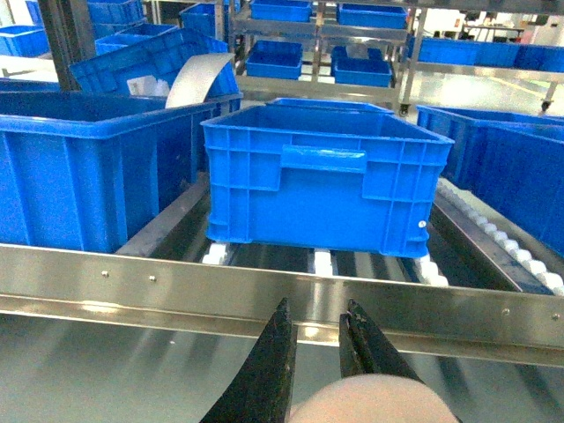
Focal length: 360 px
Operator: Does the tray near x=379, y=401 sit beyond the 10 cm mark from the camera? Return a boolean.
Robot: false
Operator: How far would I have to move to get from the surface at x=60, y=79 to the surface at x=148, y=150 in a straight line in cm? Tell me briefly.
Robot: roughly 68.5 cm
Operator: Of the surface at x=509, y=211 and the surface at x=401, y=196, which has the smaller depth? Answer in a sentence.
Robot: The nearer one is the surface at x=401, y=196.
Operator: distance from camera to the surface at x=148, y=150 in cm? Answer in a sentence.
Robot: Its depth is about 47.7 cm.
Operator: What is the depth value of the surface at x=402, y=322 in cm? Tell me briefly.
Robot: 40.4 cm, roughly.
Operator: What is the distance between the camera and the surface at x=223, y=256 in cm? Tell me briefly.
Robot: About 47.8 cm.
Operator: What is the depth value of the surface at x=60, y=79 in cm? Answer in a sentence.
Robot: It's roughly 93.9 cm from the lens.
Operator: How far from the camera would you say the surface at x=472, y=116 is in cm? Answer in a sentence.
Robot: That's 98.8 cm.
